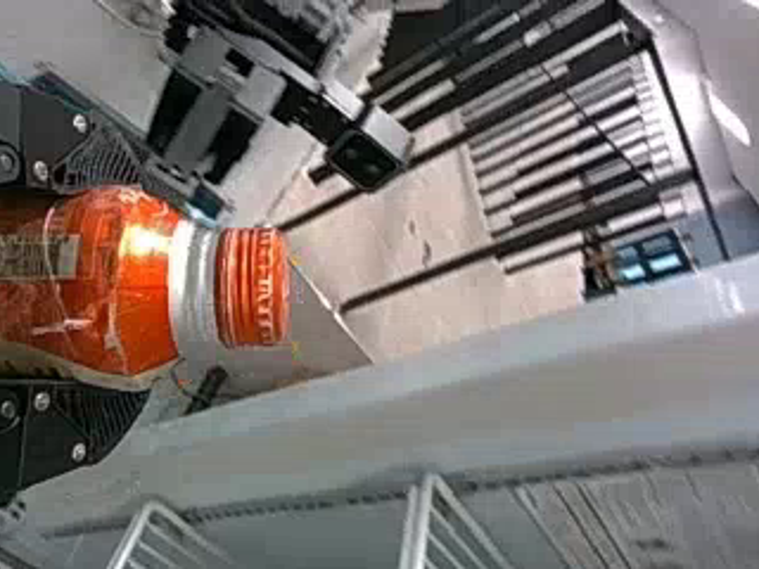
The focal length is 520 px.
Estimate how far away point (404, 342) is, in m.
1.602
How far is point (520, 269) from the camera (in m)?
3.194
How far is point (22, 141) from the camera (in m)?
0.120
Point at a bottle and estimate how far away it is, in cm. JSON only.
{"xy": [79, 288], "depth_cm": 12.4}
